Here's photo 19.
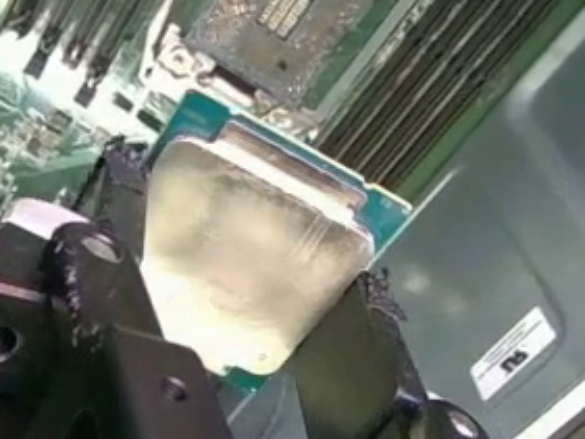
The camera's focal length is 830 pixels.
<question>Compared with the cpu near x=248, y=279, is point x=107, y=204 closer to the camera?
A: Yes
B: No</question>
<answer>A</answer>
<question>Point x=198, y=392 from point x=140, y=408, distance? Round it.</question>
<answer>0.01 meters</answer>
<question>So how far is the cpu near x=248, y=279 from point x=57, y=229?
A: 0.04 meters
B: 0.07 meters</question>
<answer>A</answer>
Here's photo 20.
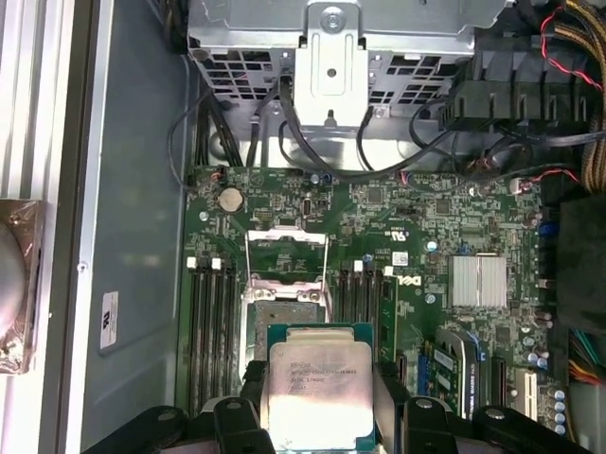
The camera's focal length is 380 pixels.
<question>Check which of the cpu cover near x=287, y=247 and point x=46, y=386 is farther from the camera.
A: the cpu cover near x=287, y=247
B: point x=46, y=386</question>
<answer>A</answer>
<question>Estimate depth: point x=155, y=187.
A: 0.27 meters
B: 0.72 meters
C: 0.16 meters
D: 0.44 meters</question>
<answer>A</answer>
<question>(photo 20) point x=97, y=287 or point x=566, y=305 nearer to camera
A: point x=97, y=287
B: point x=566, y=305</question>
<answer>A</answer>
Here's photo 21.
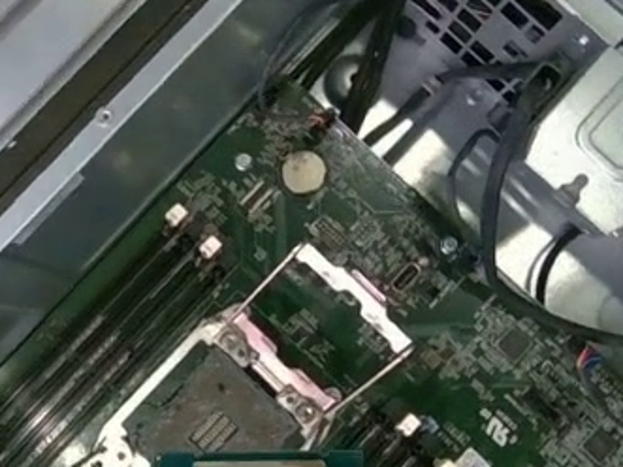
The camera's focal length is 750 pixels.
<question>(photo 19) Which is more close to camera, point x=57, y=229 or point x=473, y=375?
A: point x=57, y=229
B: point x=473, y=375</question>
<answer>A</answer>
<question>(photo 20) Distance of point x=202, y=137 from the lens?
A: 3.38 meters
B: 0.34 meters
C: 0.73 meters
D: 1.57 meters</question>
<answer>B</answer>
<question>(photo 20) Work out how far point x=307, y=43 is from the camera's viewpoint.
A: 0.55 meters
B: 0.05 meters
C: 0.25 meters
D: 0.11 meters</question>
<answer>C</answer>
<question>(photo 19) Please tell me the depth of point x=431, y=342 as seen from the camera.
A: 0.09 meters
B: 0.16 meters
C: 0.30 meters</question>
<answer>C</answer>
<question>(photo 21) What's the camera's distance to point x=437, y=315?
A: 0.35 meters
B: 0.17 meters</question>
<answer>A</answer>
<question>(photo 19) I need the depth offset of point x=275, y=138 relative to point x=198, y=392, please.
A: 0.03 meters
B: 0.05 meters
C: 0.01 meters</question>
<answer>B</answer>
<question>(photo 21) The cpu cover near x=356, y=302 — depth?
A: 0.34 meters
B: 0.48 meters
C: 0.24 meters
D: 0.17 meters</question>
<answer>A</answer>
